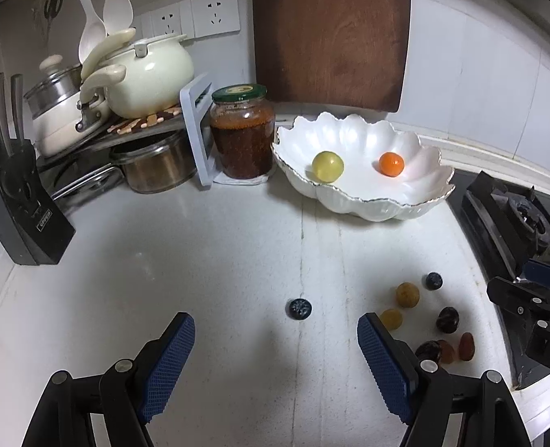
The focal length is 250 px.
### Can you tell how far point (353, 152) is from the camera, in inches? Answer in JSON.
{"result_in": 17.5}

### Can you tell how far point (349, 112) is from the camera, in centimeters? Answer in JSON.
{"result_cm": 45.1}

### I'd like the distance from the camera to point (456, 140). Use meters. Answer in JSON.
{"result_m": 0.447}

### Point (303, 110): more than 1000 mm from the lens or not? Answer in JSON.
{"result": false}

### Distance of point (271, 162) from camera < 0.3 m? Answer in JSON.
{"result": false}

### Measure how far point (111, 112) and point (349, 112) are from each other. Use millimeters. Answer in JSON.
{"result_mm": 454}

